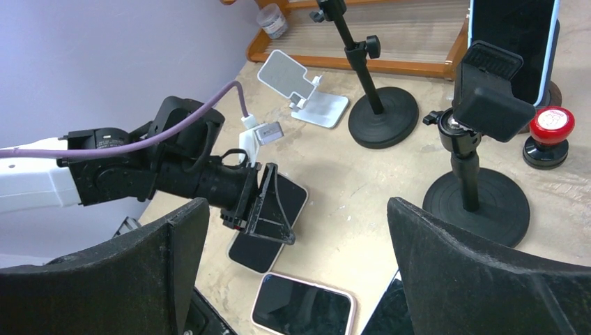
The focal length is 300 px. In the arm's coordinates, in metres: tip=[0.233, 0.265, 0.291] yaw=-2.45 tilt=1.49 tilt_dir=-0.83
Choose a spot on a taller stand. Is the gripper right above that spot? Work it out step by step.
Taller stand: pixel (385, 112)
Going straight down, the gripper lands at: (419, 299)
Offset right in the picture ≈ 0.010 m (measured parallel to the ground, though from here the point appears left of the landing spot)
Offset up in the picture ≈ 0.269 m
Picture right, in the arm's axes = (cos(yaw), sin(yaw)) = (cos(-2.45), sin(-2.45)) = (-0.770, -0.638)
Picture up, in the arm's axes = (-sin(yaw), cos(yaw)) = (0.638, -0.770)
Move = offset right × picture right + offset up × picture up = 0.010 × (-0.770, -0.638) + 0.269 × (0.638, -0.770) = (0.164, -0.214) m
Target = tip + move = (0.233, 0.265) + (0.164, -0.214) = (0.397, 0.051) m
Distance to move = √(0.164² + (-0.214)²) = 0.270 m
Lined up (within 0.02 m)? 0.270 ≥ 0.02, so no
